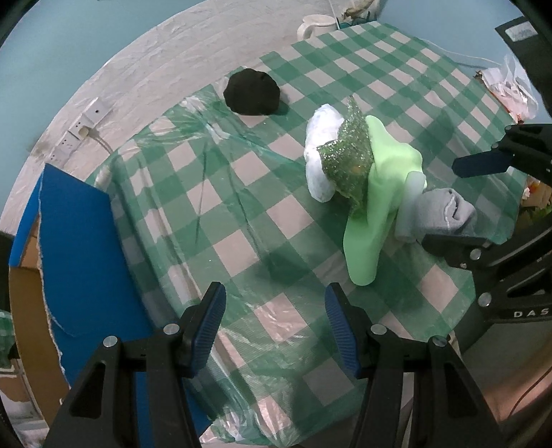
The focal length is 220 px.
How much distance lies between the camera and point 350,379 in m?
0.136

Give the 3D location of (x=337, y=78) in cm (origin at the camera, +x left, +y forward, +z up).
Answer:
(-8.8, 25.3, 20.6)

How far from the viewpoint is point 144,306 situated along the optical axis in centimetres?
17.7

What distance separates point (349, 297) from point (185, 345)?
5.44 inches

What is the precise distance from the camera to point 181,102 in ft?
0.816

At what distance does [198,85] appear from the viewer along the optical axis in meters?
0.686

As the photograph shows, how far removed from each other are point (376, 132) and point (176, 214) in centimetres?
22.4

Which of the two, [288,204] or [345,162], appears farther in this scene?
[288,204]

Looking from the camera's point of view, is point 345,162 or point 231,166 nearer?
point 345,162

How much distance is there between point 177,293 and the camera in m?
0.172

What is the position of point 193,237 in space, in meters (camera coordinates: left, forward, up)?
(0.078, 0.198, -0.012)

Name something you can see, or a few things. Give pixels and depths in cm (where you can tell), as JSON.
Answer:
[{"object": "rolled grey sock", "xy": [444, 217], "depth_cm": 12.3}, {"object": "glittery green scrubber", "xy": [349, 160], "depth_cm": 16.3}, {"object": "light green foam sheet", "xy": [379, 189], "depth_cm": 16.9}, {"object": "white kettle", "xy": [316, 24]}, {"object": "white cloth", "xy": [315, 162]}]

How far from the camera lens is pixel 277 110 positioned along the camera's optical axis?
245 millimetres

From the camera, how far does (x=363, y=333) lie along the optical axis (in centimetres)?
7.3

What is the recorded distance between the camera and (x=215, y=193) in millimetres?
215

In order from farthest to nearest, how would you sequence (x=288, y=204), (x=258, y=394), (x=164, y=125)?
(x=164, y=125) → (x=288, y=204) → (x=258, y=394)

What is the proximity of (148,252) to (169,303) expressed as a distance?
5.6 cm

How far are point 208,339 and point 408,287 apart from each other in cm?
15.9
